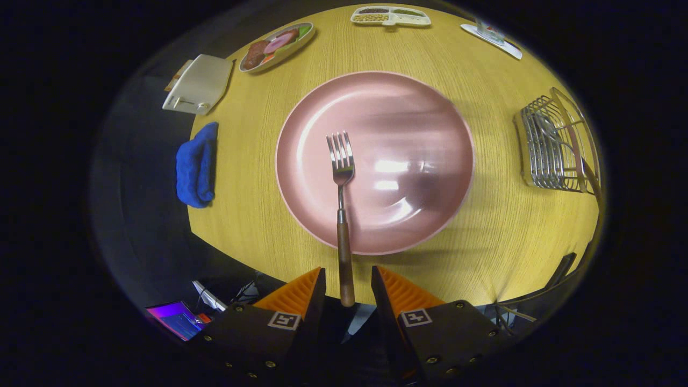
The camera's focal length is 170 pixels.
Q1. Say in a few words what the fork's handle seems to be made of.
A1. Brown wood, or something wood-like

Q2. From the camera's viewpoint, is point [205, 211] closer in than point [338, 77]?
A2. No.

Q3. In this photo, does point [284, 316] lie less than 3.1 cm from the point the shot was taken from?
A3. No.

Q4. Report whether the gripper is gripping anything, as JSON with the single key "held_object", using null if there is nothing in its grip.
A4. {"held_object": null}

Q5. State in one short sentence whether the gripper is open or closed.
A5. The gripper is open.

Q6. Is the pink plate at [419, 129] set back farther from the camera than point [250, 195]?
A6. No.

